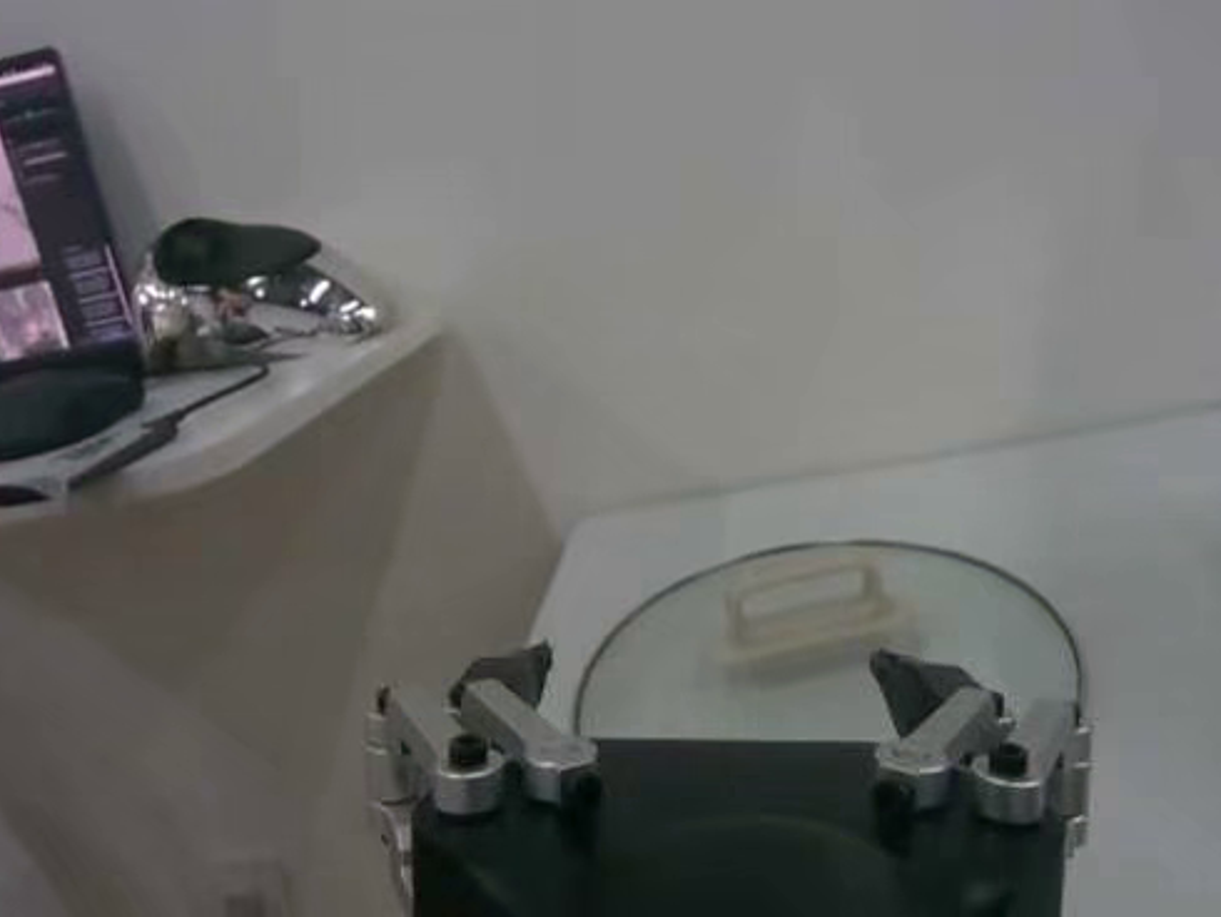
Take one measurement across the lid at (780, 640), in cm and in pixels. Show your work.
Real size ~ 27.9 cm
Endpoints: (606, 640), (1072, 640)
Apparent size = 1072 - 606 = 466 px
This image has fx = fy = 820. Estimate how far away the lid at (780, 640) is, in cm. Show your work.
Distance = focal length * real size / apparent size = 820 * 27.9 / 466 = 49.1 cm
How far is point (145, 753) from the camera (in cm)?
88.6
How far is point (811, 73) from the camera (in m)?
0.608
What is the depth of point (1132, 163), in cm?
61.5
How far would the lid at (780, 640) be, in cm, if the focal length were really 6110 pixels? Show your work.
Distance = focal length * real size / apparent size = 6110 * 27.9 / 466 = 365.8 cm
